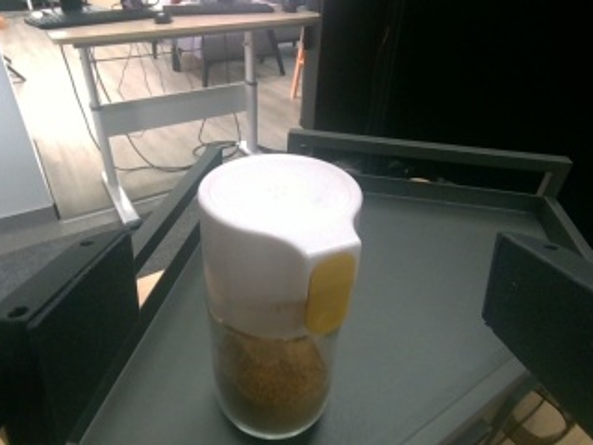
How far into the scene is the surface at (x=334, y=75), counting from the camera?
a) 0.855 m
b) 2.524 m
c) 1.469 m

c

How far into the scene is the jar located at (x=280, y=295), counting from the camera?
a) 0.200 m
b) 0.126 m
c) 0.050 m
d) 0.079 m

b

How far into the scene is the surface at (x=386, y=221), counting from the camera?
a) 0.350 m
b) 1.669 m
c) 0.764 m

a

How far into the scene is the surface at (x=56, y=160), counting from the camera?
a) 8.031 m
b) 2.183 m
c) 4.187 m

b

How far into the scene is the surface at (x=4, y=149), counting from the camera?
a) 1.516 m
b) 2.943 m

a

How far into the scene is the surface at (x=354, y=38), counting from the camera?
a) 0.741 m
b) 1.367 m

b

